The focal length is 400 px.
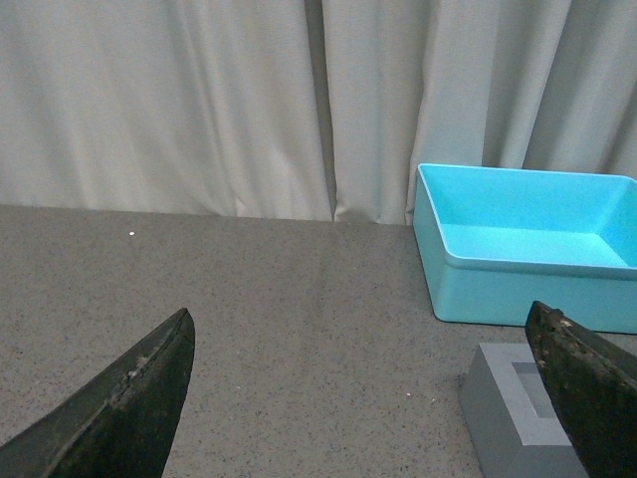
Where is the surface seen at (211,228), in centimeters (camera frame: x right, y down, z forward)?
(-17.0, -2.7, 63.5)

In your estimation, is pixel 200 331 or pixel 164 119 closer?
pixel 200 331

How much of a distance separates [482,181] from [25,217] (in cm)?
73.8

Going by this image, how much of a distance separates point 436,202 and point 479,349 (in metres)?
0.335

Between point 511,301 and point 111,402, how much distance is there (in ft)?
1.474

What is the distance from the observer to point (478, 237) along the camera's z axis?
0.629m

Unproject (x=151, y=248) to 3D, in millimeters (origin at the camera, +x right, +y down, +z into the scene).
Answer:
(-245, 5, 585)

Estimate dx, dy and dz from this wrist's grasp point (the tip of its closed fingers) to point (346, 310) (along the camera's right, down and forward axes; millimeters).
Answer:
(25, 61, 384)

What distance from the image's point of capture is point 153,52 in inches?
20.98

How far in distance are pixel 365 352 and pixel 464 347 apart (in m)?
0.112

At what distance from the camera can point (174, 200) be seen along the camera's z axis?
2.157 ft

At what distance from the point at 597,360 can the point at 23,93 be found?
74.1 cm

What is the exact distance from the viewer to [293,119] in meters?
0.569

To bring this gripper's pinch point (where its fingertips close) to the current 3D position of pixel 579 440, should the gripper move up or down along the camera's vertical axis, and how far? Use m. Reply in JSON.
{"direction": "down", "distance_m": 0.023}

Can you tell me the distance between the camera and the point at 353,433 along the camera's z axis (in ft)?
1.160

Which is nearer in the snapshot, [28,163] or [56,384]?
[56,384]

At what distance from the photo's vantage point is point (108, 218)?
2.138 ft

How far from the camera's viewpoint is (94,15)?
20.22 inches

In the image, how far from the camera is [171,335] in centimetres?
8.5

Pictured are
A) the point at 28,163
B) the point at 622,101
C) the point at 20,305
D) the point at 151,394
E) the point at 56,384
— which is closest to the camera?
the point at 151,394

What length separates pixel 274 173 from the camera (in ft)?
2.068

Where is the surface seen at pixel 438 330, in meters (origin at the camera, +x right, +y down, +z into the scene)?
(0.141, 0.099, 0.463)

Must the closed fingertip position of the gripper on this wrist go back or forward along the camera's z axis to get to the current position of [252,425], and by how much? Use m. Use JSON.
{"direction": "forward", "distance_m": 0.256}

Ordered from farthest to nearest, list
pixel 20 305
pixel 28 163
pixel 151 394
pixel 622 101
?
pixel 28 163
pixel 622 101
pixel 20 305
pixel 151 394

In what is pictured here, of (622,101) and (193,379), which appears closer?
(193,379)

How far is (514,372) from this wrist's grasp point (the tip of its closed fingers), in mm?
277

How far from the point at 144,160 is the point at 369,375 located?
470 mm
